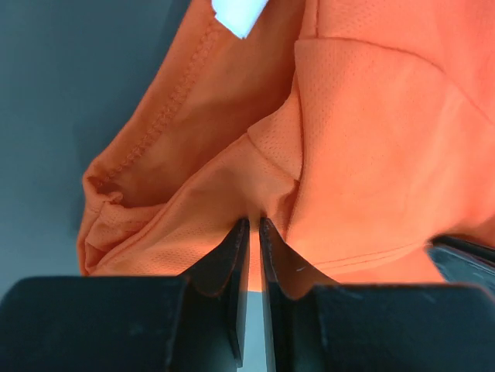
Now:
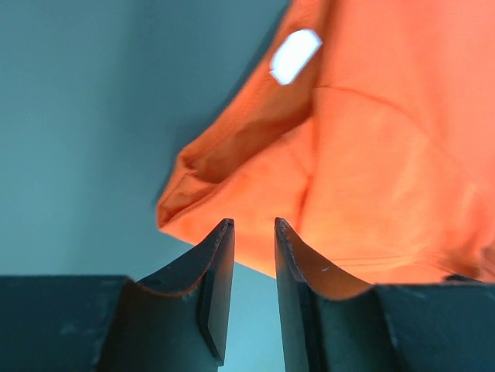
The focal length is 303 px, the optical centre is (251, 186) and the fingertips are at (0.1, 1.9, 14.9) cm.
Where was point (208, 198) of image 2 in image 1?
[151, 225]
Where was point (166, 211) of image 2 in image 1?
[93, 249]
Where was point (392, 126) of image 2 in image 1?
[417, 88]
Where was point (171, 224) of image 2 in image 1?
[104, 267]
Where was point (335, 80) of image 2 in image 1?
[330, 25]
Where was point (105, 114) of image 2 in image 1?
out of view
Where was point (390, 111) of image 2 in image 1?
[415, 65]
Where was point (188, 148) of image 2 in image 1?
[98, 162]
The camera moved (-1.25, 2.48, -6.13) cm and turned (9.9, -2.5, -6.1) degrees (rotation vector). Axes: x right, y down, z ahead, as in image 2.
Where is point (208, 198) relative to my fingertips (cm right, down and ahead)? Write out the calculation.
Same point in image 1: (151, 225)
Lens distortion: small
With the camera's turn undone = (151, 225) rotated by (-9.9, 2.5, 6.1) degrees = (156, 268)
Shift in y = 268 - 198 = 70 px
Pixels from centre = 268 - 186 = 82 px
Depth = (focal length * move down - pixels from centre * move ahead) / shift = (303 * 2.48 - 82 * (-6.13)) / 70 = (751.44 - (-502.66)) / 70 = 1254.1 / 70 = 17.9 cm
Right of the camera = (x - centre x) * depth / focal length = (208 - 251) * 17.9 / 303 = -2.5 cm
Down from the camera = (y - centre y) * depth / focal length = (198 - 186) * 17.9 / 303 = 0.7 cm
Offset = (right, down, depth) - fingertips = (-2.5, 0.7, 17.9) - (0.1, 1.9, 14.9) = (-2.6, -1.2, 3.0) cm
Would closing now pinch that exact spot? no
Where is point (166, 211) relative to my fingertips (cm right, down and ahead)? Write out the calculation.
Same point in image 1: (93, 249)
Lens distortion: small
With the camera's turn undone = (93, 249) rotated by (-9.9, 2.5, 6.1) degrees = (94, 287)
Shift in y = 287 - 211 = 76 px
Pixels from centre = 287 - 186 = 101 px
Depth = (focal length * move down - pixels from centre * move ahead) / shift = (303 * 2.48 - 101 * (-6.13)) / 76 = (751.44 - (-619.13)) / 76 = 1370.57 / 76 = 18.0 cm
Right of the camera = (x - centre x) * depth / focal length = (166 - 251) * 18.0 / 303 = -5.0 cm
Down from the camera = (y - centre y) * depth / focal length = (211 - 186) * 18.0 / 303 = 1.5 cm
Offset = (right, down, depth) - fingertips = (-5.0, 1.5, 18.0) - (0.1, 1.9, 14.9) = (-5.1, -0.4, 3.1) cm
Would closing now pinch that exact spot? no
